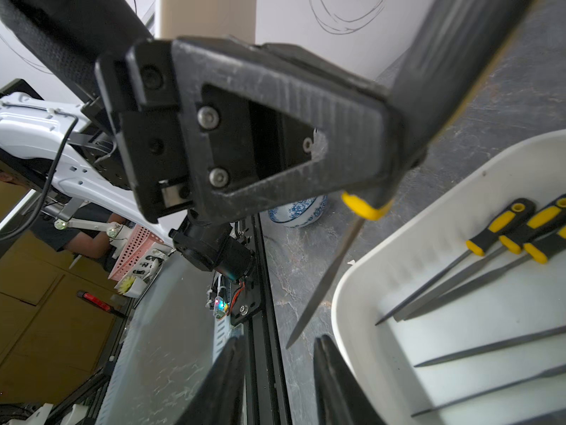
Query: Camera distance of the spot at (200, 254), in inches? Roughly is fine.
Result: Close to 15 in.
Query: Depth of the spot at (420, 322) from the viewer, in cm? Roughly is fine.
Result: It's 23 cm away.
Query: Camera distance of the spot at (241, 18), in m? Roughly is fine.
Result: Estimated at 0.12 m.
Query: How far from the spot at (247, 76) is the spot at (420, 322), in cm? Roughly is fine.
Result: That's roughly 25 cm.
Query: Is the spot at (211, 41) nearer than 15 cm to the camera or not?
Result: Yes.
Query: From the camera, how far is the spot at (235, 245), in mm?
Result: Close to 427 mm.
